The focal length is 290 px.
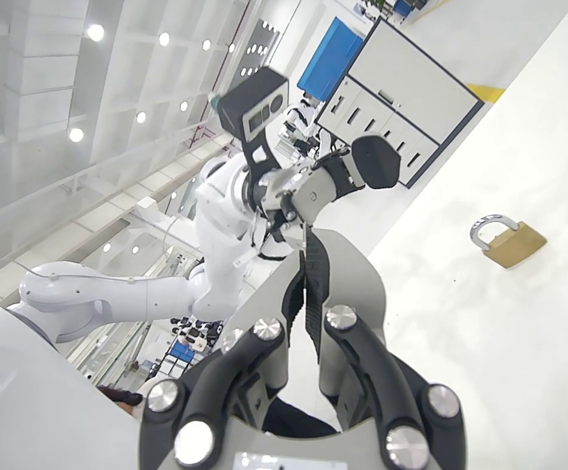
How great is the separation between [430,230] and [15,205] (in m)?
4.391

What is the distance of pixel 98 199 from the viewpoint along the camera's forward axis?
4.488 m

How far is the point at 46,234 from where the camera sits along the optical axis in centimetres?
388.6

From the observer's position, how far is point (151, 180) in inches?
201.45

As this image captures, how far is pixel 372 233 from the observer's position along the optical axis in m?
2.371

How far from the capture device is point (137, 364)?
4149 millimetres

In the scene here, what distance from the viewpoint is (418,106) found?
1886mm

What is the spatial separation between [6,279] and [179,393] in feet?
15.354

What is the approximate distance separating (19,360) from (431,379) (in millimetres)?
498

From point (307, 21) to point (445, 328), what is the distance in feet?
20.630

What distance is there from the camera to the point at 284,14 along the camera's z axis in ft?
17.245

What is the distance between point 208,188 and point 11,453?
377 mm

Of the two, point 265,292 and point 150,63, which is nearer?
point 265,292

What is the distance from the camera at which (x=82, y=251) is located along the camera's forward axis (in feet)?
13.390

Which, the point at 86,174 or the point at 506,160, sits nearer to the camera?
the point at 506,160

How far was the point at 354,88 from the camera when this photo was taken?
1884 millimetres

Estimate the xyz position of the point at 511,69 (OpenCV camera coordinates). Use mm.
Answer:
(1399, -1020, 1729)

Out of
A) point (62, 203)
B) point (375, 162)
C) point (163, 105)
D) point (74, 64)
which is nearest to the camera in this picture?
point (375, 162)

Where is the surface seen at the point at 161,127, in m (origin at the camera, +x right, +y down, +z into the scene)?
(-2.065, -1.816, 4.997)

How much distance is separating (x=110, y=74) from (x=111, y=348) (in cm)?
373.9

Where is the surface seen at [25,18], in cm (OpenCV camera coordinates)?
(-225.6, -189.4, 240.8)

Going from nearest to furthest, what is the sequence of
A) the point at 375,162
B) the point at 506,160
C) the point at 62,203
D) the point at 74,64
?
the point at 375,162, the point at 506,160, the point at 74,64, the point at 62,203

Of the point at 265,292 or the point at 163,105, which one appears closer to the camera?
the point at 265,292
